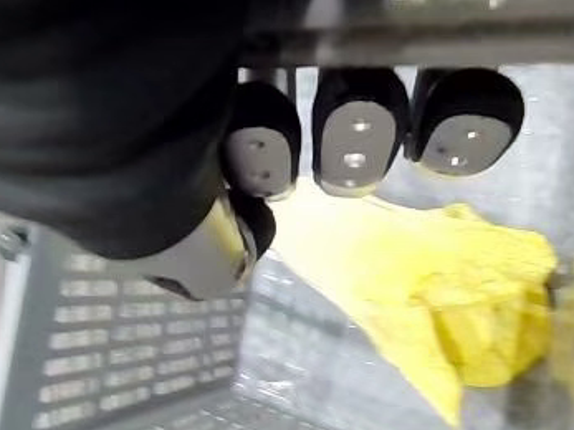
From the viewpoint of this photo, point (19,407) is 0.26 meters away.
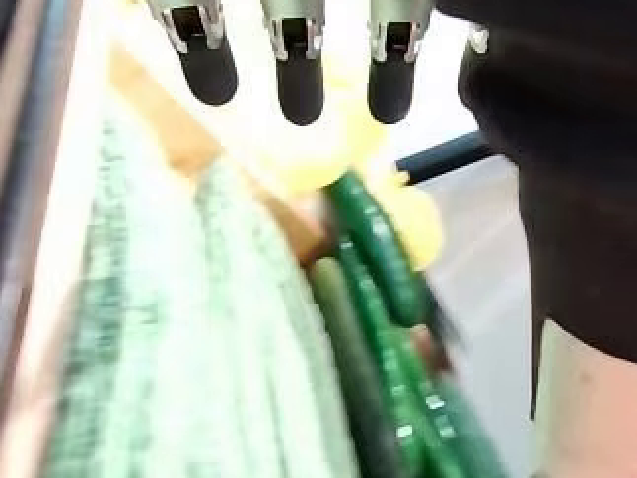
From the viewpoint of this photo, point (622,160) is 0.06 meters away.
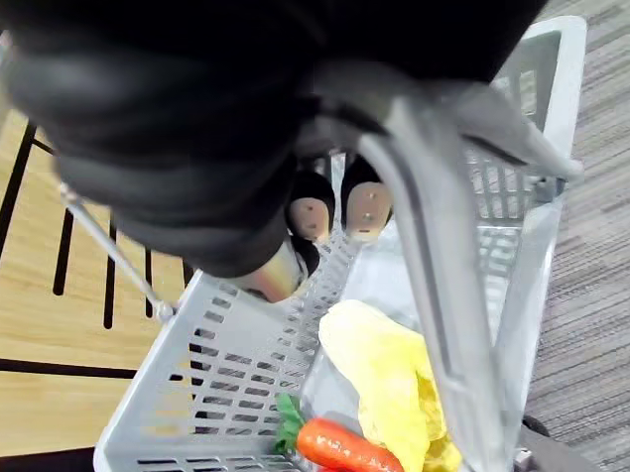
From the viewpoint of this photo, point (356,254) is 0.40 meters away.
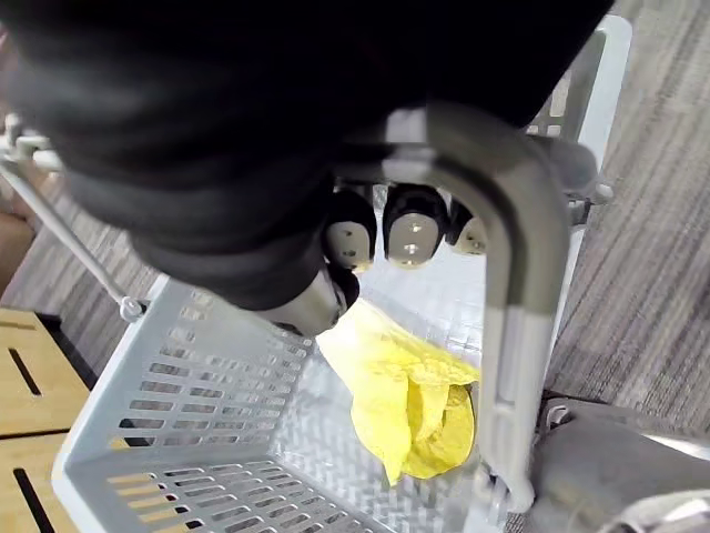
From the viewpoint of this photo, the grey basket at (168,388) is 0.28 meters away.
